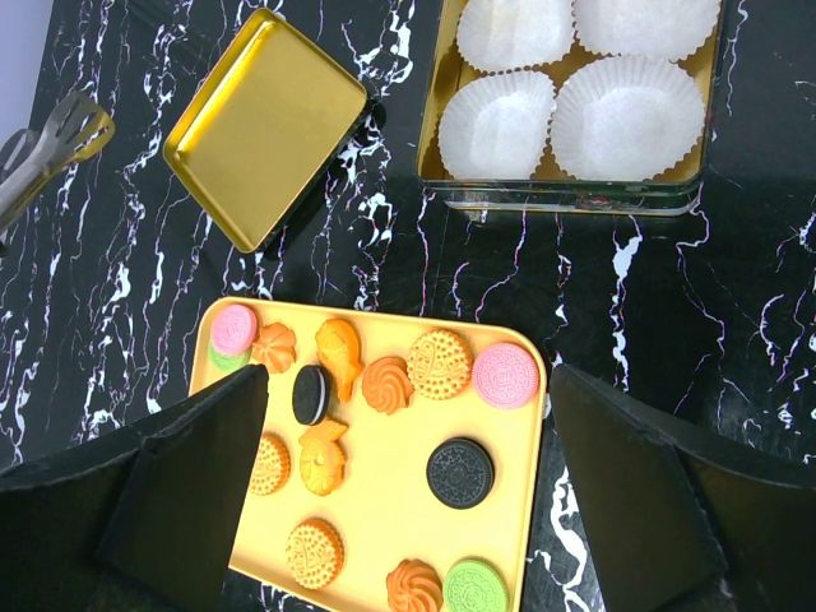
From the tips of the fingers, how far is it to the orange cookie at pixel (x=315, y=555)? Reply in plain English.
=> 28.5 centimetres away.
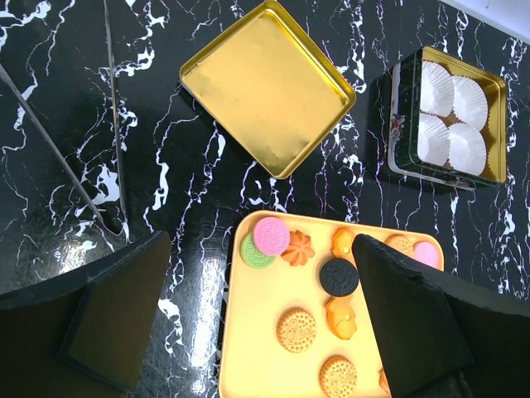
From the tips of the fingers, how far is it to the black round cookie at pixel (x=339, y=277)? Reply in plain English.
=> 26.4 centimetres away.
